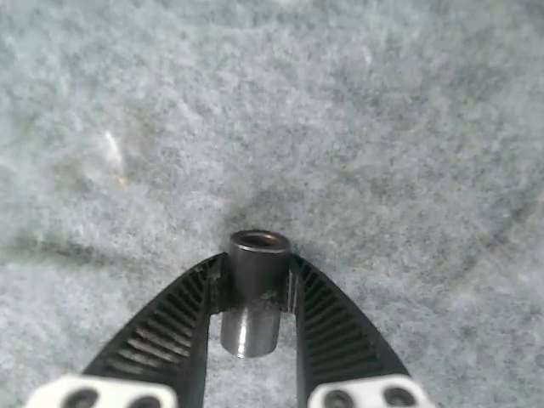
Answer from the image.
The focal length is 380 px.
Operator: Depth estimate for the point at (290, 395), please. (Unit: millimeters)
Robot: 137
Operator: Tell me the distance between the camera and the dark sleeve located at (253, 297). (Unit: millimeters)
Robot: 109
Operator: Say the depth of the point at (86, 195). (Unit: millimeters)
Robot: 114
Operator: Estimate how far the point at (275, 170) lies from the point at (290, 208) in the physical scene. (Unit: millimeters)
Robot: 13
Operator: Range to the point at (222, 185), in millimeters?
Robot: 113
